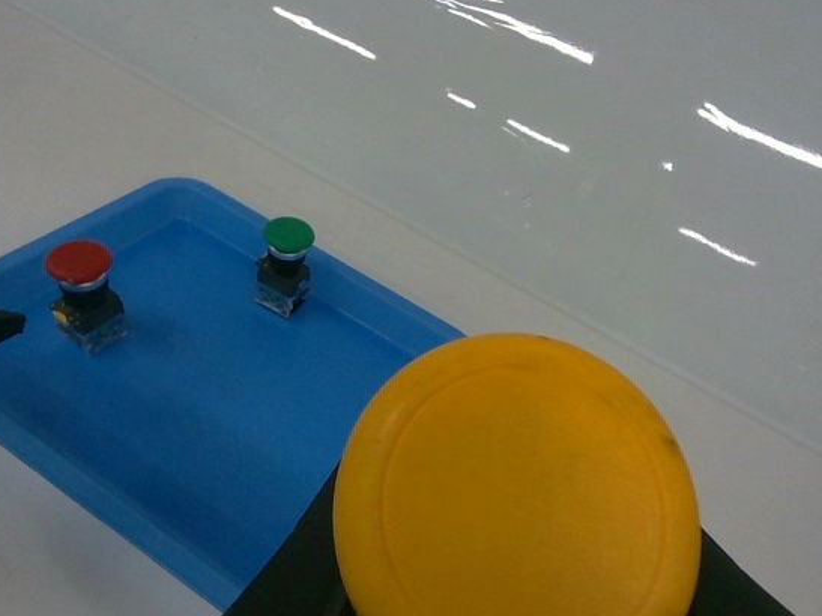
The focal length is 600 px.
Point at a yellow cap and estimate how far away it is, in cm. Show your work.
Pixel: (514, 501)
Edges: (337, 486), (692, 486)
Apparent span = 692 − 337 = 355 px
Physical span ≈ 3.9 cm
Depth = focal length × physical span / apparent span = 600 × 3.9 / 355 = 6.6 cm
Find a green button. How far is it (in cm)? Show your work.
Pixel: (287, 235)
Edges: (263, 235), (314, 235)
Apparent span = 314 − 263 = 51 px
Physical span ≈ 3.7 cm
Depth = focal length × physical span / apparent span = 600 × 3.7 / 51 = 43.5 cm
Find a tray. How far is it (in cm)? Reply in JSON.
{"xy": [197, 436], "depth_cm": 39.0}
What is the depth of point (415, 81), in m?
0.60
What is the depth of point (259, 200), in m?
0.59
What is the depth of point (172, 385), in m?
0.41
